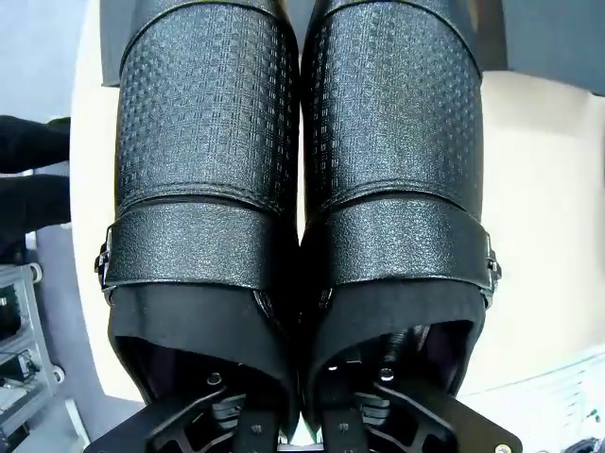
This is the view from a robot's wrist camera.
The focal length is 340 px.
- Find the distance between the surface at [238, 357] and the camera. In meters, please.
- roughly 0.087 meters
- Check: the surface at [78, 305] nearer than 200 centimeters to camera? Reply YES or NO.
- YES
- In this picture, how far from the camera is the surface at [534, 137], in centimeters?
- roughly 34.9 centimeters
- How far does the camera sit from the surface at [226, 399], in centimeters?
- roughly 9.9 centimeters
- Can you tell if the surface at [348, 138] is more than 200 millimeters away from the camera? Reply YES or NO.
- NO
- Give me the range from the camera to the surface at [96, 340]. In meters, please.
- roughly 0.355 meters
